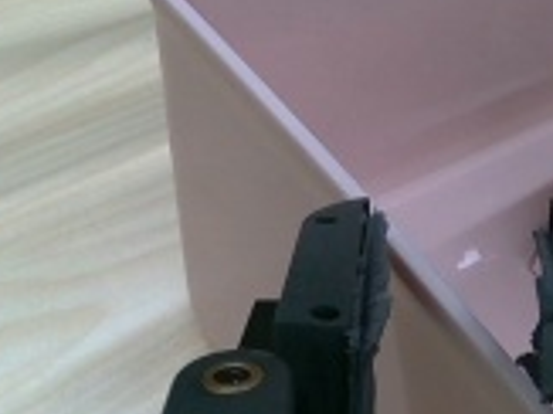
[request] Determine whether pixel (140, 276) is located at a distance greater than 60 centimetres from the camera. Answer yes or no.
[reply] No
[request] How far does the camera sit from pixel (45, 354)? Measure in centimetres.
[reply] 23.0 centimetres
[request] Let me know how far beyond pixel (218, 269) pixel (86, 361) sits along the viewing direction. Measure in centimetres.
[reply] 4.0 centimetres
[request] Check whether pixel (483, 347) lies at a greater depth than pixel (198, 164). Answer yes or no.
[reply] No
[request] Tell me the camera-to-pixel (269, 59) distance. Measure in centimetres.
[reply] 19.9 centimetres
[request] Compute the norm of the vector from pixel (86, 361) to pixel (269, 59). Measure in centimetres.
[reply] 10.5 centimetres
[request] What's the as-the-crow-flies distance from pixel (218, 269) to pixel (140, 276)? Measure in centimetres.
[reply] 6.8 centimetres
